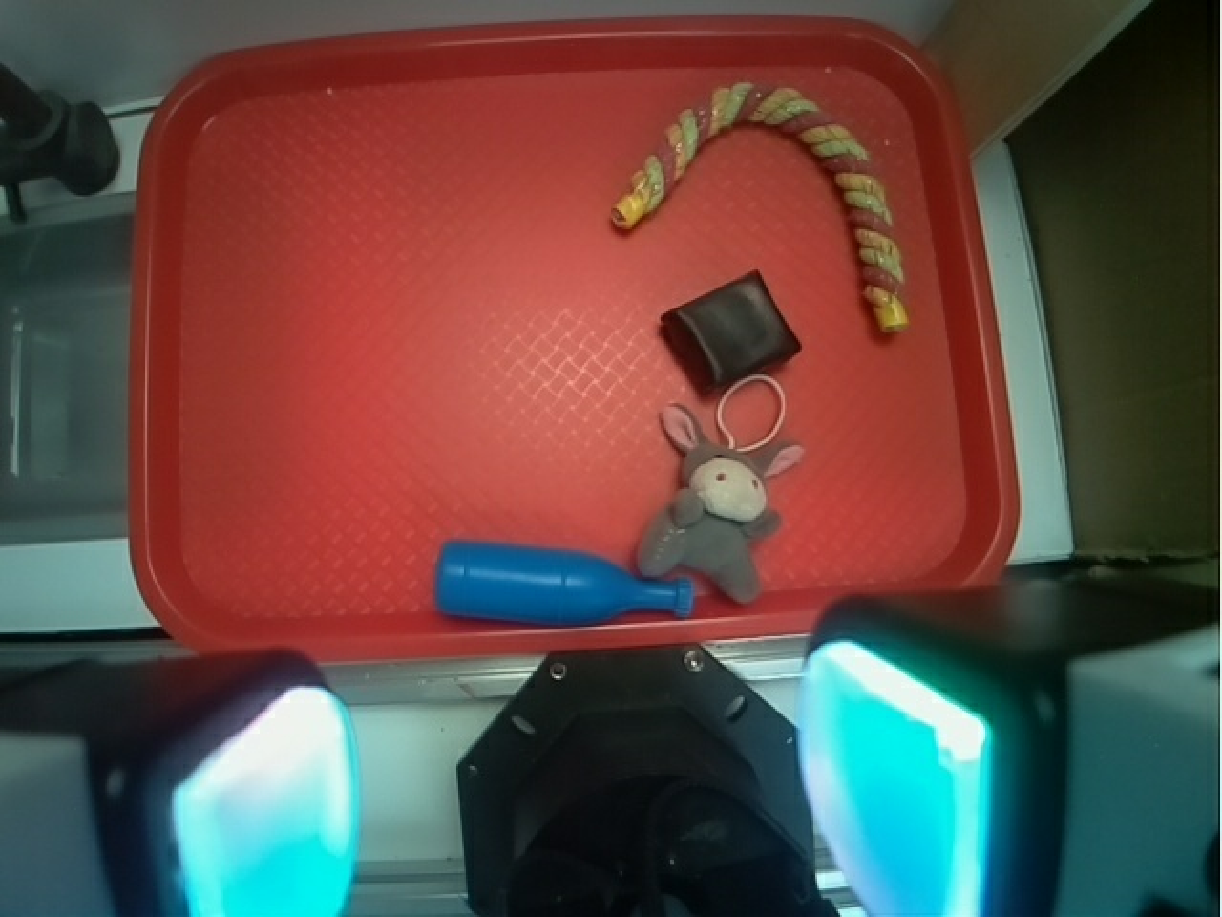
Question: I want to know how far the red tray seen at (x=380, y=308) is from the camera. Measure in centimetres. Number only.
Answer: 30.1

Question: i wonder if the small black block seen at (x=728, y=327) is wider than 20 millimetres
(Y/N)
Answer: Y

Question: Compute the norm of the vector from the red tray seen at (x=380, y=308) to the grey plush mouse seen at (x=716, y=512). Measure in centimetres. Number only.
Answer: 18.4

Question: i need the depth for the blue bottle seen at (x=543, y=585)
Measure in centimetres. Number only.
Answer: 26.9

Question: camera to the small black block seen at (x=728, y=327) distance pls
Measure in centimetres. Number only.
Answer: 28.2

